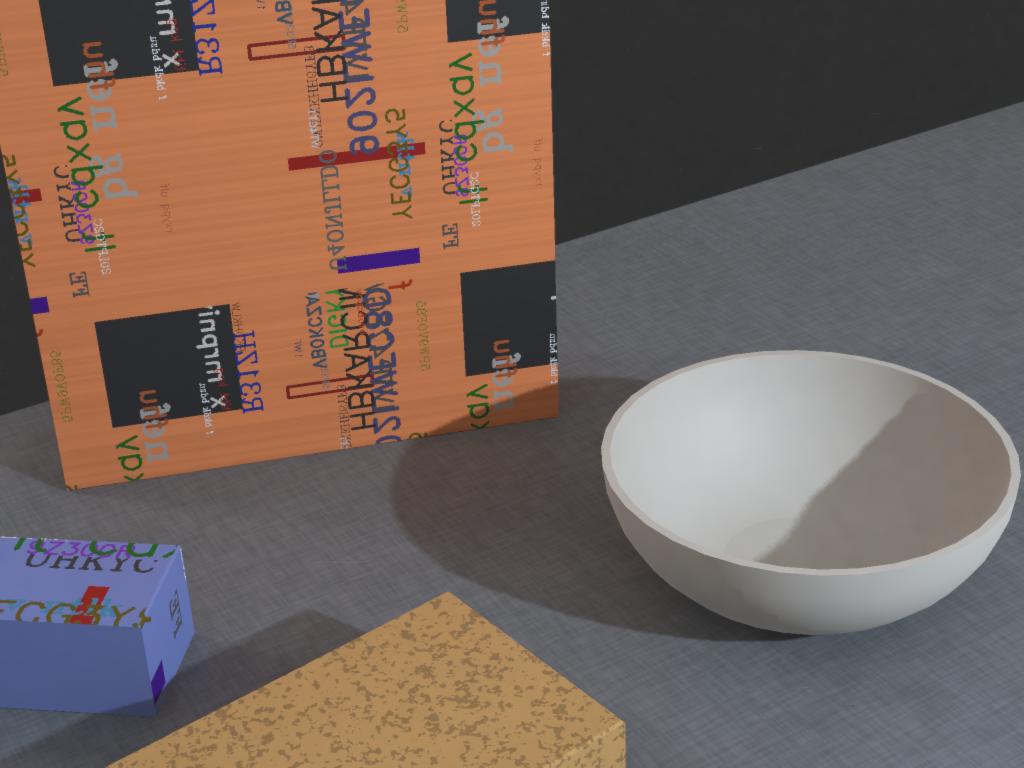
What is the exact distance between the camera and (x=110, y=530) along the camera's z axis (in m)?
0.653

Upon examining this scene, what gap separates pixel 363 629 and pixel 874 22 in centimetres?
265.3

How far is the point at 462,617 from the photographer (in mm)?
550

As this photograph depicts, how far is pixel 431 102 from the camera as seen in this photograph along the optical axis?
63.2 cm

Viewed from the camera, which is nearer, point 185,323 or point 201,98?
point 201,98

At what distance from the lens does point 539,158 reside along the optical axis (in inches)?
25.69

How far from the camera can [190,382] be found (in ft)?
2.182

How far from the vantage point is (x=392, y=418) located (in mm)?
693

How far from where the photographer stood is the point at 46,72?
1.953 ft

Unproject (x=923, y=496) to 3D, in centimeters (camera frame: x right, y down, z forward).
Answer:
(14.6, 4.0, 62.8)

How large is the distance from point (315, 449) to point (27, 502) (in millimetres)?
110

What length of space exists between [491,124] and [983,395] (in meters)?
0.232

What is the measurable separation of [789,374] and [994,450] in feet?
0.276

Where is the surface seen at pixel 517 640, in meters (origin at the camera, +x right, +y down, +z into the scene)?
(0.002, 0.085, 0.590)

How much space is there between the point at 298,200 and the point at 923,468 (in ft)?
0.799

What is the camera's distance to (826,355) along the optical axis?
64.8cm

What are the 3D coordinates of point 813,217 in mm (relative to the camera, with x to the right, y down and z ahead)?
(147, -81, 863)

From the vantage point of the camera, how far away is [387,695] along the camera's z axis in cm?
52.0

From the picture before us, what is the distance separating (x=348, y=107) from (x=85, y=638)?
8.12 inches

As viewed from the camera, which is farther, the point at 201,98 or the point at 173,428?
the point at 173,428
